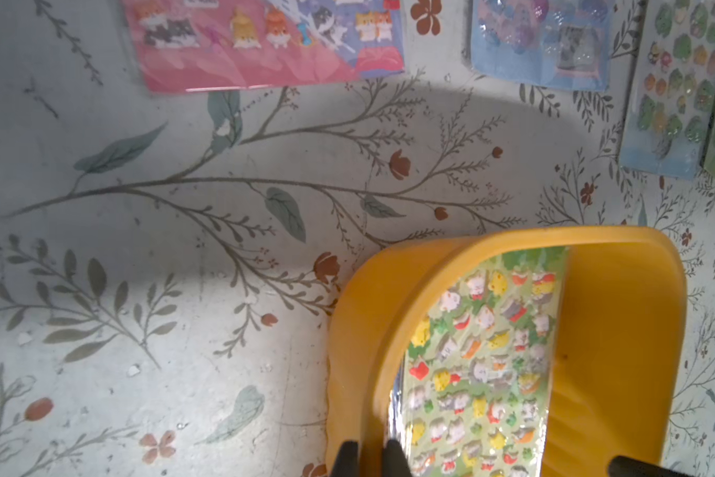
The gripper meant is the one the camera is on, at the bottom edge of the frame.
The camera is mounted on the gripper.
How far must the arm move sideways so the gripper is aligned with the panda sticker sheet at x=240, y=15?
Roughly 1.7 inches to the left.
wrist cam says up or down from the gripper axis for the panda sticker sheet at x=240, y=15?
Head up to aim at the panda sticker sheet at x=240, y=15.
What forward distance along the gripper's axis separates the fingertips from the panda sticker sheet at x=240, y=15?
Close to 3.1 inches.
